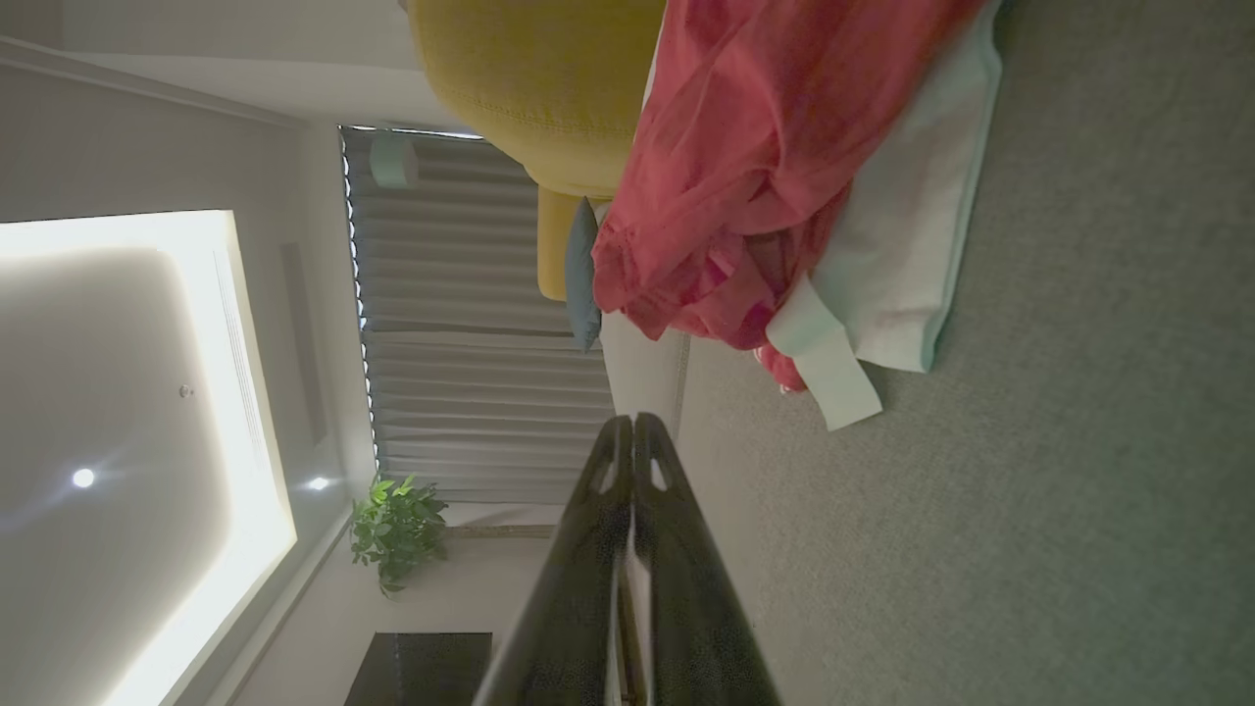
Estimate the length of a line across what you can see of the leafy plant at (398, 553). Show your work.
True size ≈ 76.2 cm
Opposite edges: (398, 590), (400, 485)
Size in pixels = sqrt((400 - 398)^2 + (590 - 485)^2) = 105 px
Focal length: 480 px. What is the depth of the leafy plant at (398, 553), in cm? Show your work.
Depth = focal length * true size / size in pixels = 480 * 76.2 / 105 = 348.3 cm
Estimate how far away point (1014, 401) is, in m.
0.127
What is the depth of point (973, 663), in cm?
13.7
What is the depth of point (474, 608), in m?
3.283
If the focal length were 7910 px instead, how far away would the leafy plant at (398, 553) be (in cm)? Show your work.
Depth = focal length * true size / size in pixels = 7910 * 76.2 / 105 = 5740.4 cm
